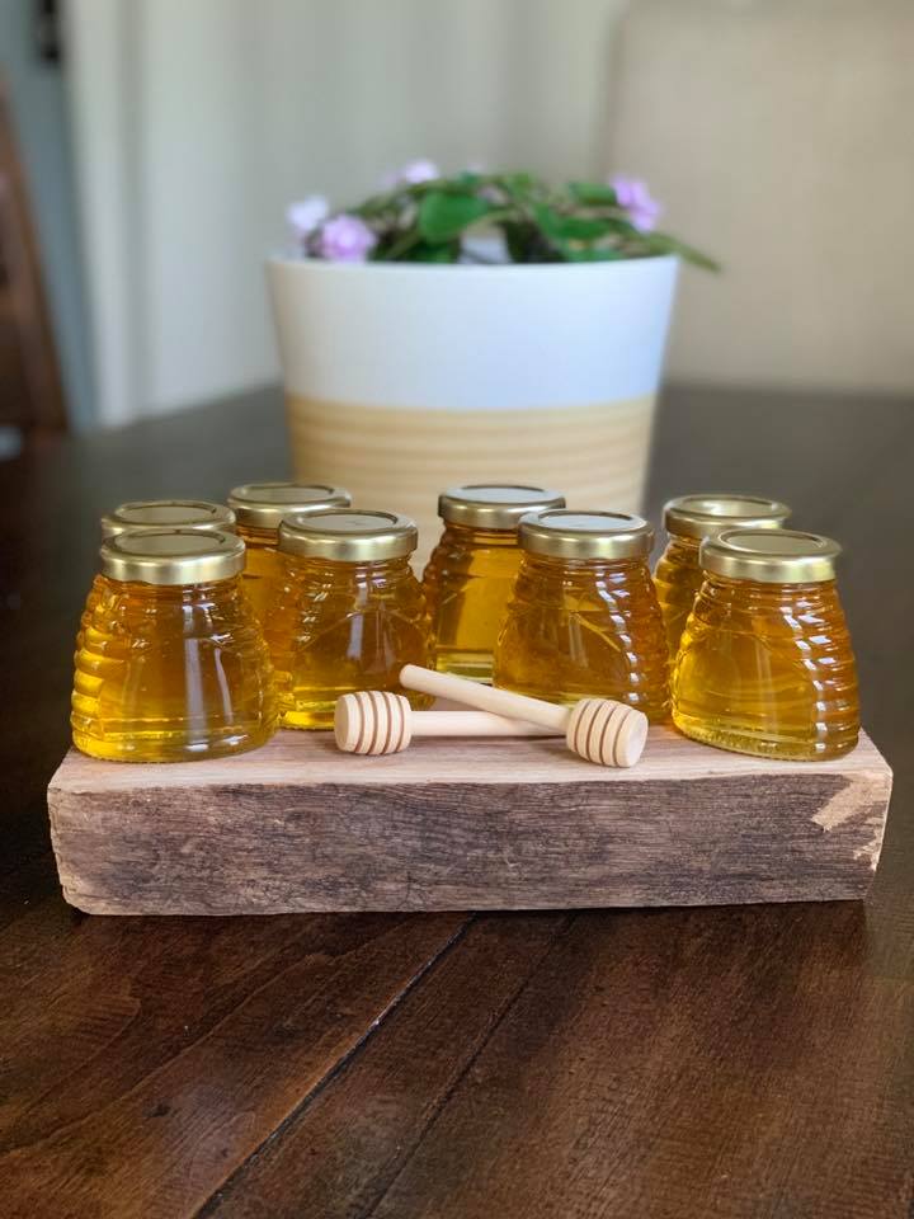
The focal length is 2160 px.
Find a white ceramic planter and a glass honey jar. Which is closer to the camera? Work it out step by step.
White ceramic planter: at (474, 376), depth: about 89.5 cm
Glass honey jar: at (767, 649), depth: about 66.3 cm
Depths: 66.3 < 89.5
Closer: glass honey jar
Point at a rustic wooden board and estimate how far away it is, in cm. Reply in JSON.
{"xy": [461, 831], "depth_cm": 65.6}
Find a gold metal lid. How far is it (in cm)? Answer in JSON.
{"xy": [172, 556], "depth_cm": 64.8}
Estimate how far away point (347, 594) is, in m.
0.69
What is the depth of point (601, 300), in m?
0.90
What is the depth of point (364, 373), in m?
0.90
